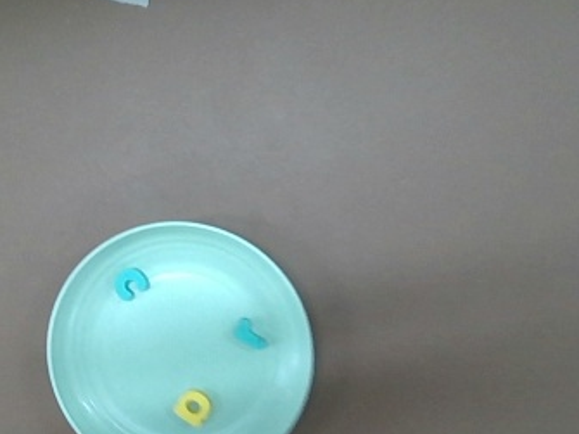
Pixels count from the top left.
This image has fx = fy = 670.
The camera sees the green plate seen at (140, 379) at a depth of 19.5 inches.
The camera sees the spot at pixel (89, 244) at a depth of 19.7 inches.
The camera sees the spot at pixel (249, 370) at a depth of 19.7 inches.
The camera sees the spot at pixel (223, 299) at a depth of 19.7 inches.
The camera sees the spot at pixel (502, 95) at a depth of 20.4 inches.
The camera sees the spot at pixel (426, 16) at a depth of 20.3 inches.
